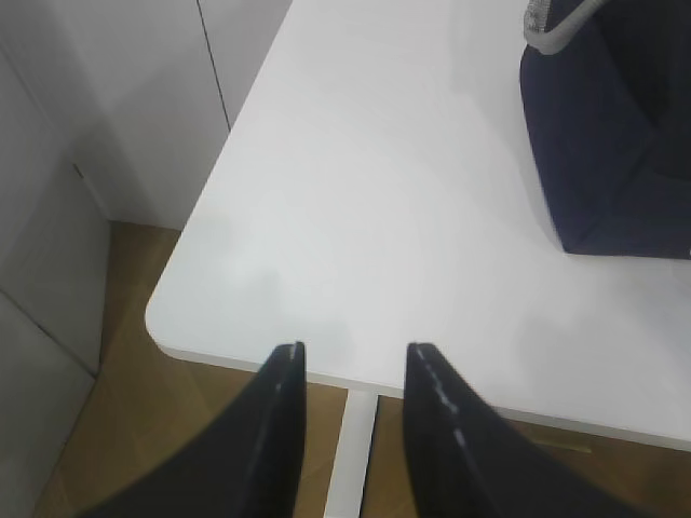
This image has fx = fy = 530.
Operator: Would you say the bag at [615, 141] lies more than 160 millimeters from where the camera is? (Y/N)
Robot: Y.
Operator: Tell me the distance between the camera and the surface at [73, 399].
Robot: Roughly 1030 millimeters.
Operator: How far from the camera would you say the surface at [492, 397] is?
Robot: Roughly 306 millimeters.
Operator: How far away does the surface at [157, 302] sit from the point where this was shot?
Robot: Roughly 344 millimeters.
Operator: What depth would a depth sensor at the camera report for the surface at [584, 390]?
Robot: Roughly 309 millimeters.
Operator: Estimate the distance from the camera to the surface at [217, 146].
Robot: Roughly 1002 millimeters.
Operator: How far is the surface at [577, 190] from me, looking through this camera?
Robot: Roughly 351 millimeters.
